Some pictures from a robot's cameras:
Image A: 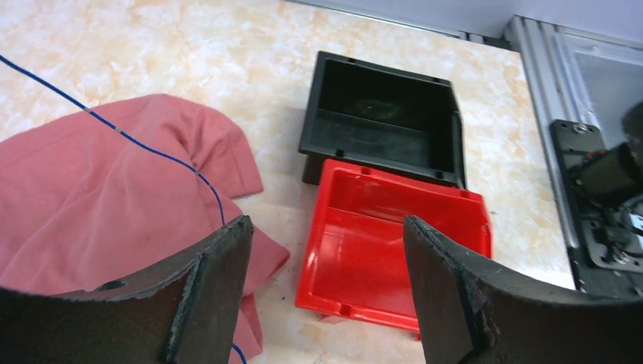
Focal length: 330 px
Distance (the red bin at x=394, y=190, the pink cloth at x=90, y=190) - 27.4 centimetres
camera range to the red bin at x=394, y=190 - 28.4 centimetres
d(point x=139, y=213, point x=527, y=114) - 48.4 centimetres
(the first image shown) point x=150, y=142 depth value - 28.0 centimetres
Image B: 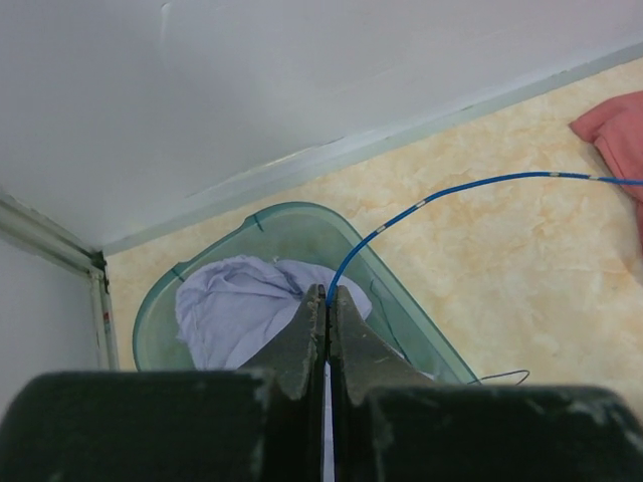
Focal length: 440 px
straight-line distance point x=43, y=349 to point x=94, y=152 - 22.2 centimetres
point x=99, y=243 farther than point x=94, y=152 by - 13.0 centimetres
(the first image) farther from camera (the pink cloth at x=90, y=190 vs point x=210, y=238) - The pink cloth at x=90, y=190
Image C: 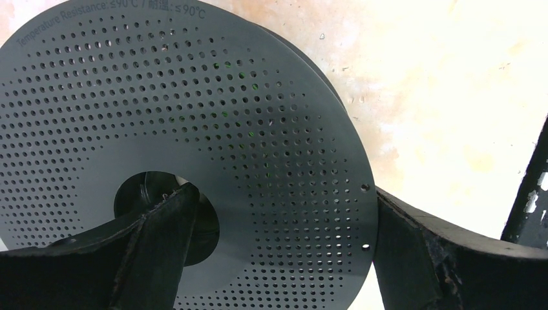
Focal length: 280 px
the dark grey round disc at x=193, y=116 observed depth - 11.0 centimetres
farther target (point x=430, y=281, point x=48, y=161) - Point x=48, y=161
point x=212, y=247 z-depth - 13.0 centimetres
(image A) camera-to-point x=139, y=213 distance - 25.0 centimetres
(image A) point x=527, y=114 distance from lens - 45.1 centimetres
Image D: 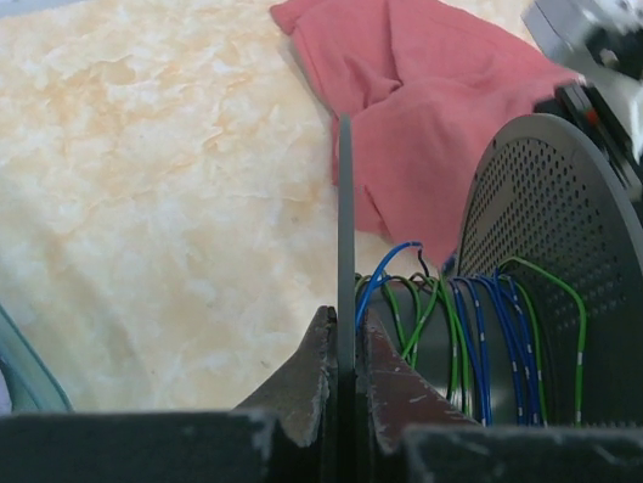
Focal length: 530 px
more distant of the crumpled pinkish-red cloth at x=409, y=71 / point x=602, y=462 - The crumpled pinkish-red cloth at x=409, y=71
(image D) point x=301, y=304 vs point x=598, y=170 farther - Point x=301, y=304
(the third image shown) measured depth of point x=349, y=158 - 10.9 centimetres
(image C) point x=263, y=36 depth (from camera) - 9.8 centimetres
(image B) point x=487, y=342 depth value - 45.4 centimetres
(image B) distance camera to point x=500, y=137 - 55.1 centimetres
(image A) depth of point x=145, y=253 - 23.6 centimetres
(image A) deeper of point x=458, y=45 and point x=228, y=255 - Point x=458, y=45
